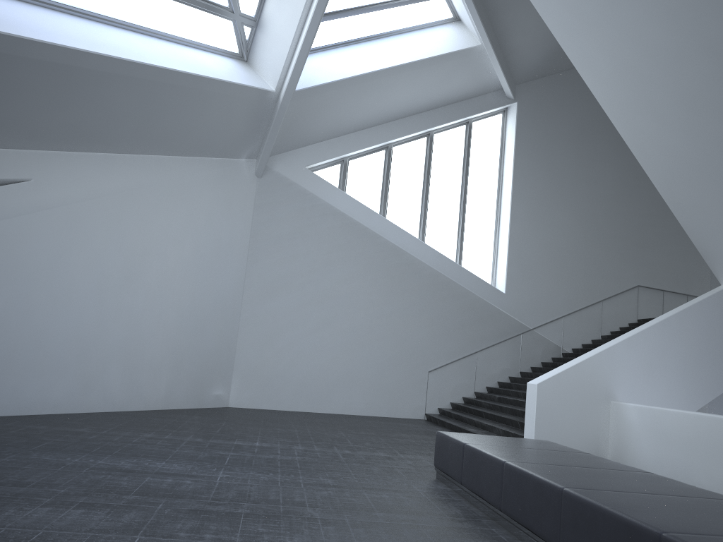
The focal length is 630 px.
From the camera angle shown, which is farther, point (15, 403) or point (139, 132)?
point (139, 132)

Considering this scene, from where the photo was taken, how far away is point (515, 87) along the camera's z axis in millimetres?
18986

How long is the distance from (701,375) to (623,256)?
813 centimetres

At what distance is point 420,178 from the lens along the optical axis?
18.0 m

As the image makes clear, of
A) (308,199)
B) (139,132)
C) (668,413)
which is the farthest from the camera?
(308,199)

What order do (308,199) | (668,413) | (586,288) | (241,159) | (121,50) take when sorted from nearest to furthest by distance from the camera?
1. (668,413)
2. (121,50)
3. (241,159)
4. (308,199)
5. (586,288)

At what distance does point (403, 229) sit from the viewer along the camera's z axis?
55.6 feet

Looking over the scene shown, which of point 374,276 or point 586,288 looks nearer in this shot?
point 374,276

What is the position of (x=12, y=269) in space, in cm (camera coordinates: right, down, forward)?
(-530, -3, 950)

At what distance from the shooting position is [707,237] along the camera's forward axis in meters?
12.5

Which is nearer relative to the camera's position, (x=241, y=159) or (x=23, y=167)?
(x=23, y=167)

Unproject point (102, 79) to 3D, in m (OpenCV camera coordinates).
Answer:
(-4.11, -3.03, 9.91)

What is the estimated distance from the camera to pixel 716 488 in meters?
8.22

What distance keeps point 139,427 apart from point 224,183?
20.8 ft

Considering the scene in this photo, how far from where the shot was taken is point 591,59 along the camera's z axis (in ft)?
35.7

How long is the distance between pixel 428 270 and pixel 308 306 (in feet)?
11.8

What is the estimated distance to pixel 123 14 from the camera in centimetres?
1065

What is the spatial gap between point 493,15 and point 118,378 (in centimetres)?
1207

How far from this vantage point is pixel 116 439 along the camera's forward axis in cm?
830

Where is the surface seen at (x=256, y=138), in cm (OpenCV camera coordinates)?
(-245, -309, 1462)

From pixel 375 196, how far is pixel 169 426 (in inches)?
365

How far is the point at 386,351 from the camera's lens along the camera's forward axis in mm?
16400

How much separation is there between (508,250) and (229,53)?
957cm
